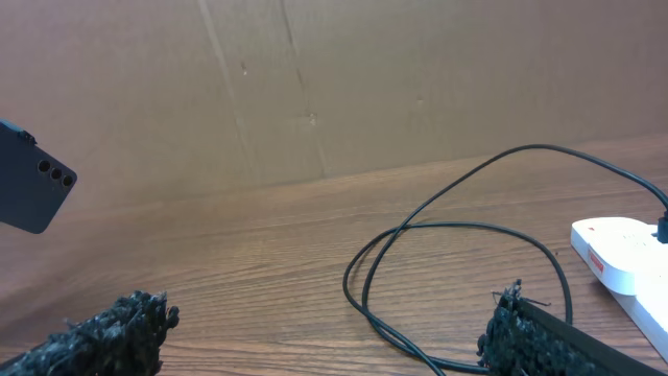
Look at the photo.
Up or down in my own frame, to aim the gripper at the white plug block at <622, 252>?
Go down.
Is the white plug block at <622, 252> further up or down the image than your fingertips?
The white plug block at <622, 252> is further up in the image.
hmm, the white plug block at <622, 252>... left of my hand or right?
Easy: right.
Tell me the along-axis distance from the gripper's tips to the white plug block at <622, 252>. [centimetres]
About 14.8 cm, forward only.
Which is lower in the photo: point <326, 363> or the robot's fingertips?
Point <326, 363> is lower in the photo.
